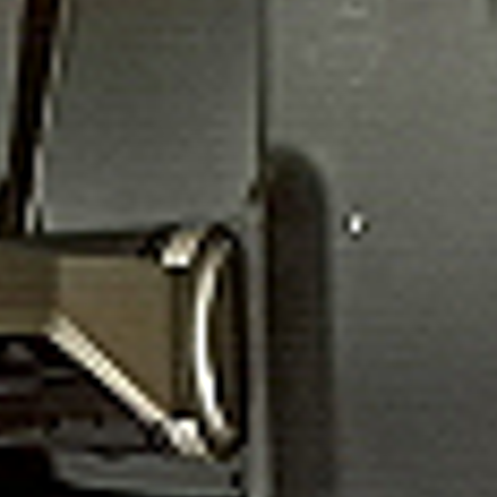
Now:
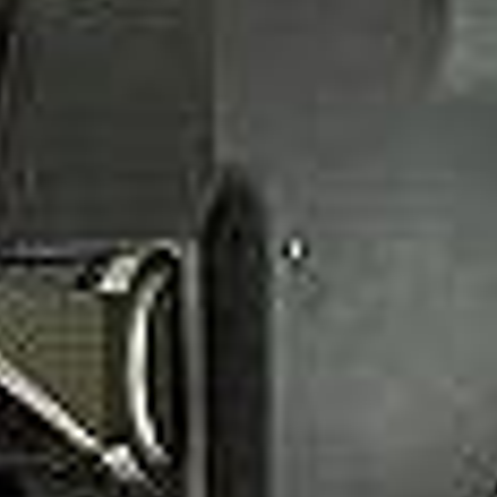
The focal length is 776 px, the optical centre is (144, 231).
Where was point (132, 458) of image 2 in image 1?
[198, 432]
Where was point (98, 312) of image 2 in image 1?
[162, 285]
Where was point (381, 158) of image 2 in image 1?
[446, 128]
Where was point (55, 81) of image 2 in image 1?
[105, 61]
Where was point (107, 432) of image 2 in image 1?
[174, 406]
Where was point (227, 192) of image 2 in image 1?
[286, 167]
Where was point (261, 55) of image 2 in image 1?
[319, 27]
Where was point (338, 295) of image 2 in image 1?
[403, 268]
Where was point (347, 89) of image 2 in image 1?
[409, 59]
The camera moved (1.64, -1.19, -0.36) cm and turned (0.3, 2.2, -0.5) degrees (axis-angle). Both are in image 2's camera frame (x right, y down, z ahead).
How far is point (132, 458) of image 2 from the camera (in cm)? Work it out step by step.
Match in image 1: (198, 432)
Lens distortion: small
With the camera's turn undone = (198, 432) rotated by (-0.3, -2.2, 0.5) degrees = (166, 436)
Disparity in x = 166 − 132 = 34 px
Pixels from centre = 166 − 144 = 22 px
Depth = (focal length × move right − pixels from centre × move ahead) ÷ disparity = (776 × 1.64 − 22 × (-0.36)) ÷ 34 = (1272.64 − (-7.92)) ÷ 34 = 1280.56 ÷ 34 = 37.7 cm
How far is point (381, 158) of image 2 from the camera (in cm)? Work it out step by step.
Match in image 1: (446, 128)
Lens distortion: small
With the camera's turn undone = (446, 128) rotated by (-0.3, -2.2, 0.5) degrees = (413, 136)
Disparity in x = 413 − 381 = 32 px
Pixels from centre = 413 − 144 = 269 px
Depth = (focal length × move right − pixels from centre × move ahead) ÷ disparity = (776 × 1.64 − 269 × (-0.36)) ÷ 32 = (1272.64 − (-96.84)) ÷ 32 = 1369.48 ÷ 32 = 42.8 cm
